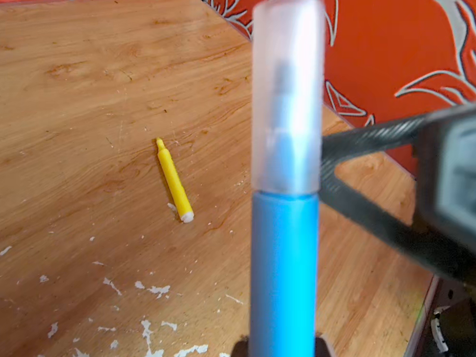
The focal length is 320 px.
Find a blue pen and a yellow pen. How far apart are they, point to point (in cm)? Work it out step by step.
Blue pen: pixel (288, 18), depth ≈ 6.1 cm
Yellow pen: pixel (177, 191), depth ≈ 37.7 cm
Gap across the image ≈ 12.4 cm
Depth gap = 37.7 − 6.1 = 31.6 cm
Straight-line distance = √(gap across the image² + depth gap²) = √(12.4² + 31.6²) = 33.9 cm
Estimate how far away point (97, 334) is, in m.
0.277
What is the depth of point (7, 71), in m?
0.410
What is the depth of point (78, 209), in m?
0.337
